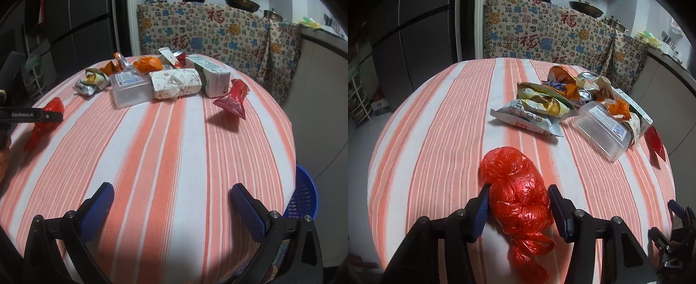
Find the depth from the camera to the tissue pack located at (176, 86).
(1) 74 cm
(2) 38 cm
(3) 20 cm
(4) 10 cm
3
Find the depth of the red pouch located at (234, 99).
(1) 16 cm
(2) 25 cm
1
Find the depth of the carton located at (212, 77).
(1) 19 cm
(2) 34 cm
1
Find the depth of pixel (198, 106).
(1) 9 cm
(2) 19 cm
2
